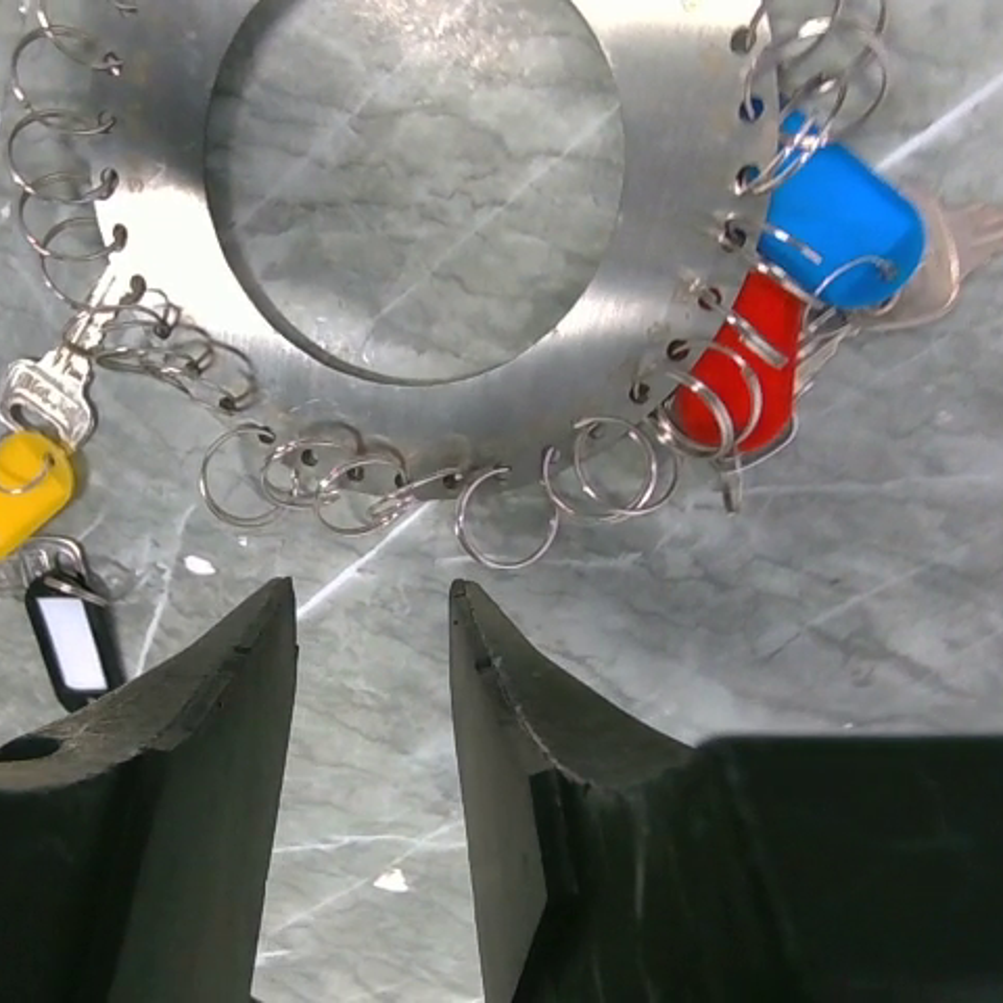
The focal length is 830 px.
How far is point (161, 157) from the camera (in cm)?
18.0
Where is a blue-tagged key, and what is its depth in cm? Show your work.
Pixel: (838, 220)
Edge pixels: (781, 185), (908, 283)
Apparent size = sqrt((908 - 781)^2 + (283 - 185)^2) = 160 px
Physical size ≈ 3.0 cm
Distance = focal length * physical size / apparent size = 830 * 3.0 / 160 = 15.6 cm
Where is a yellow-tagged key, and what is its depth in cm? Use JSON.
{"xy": [7, 496], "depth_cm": 21.2}
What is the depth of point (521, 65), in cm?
15.9
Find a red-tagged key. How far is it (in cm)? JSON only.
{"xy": [749, 377], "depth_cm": 16.0}
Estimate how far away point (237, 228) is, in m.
0.182
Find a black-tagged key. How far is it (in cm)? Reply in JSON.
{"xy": [74, 644], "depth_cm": 22.6}
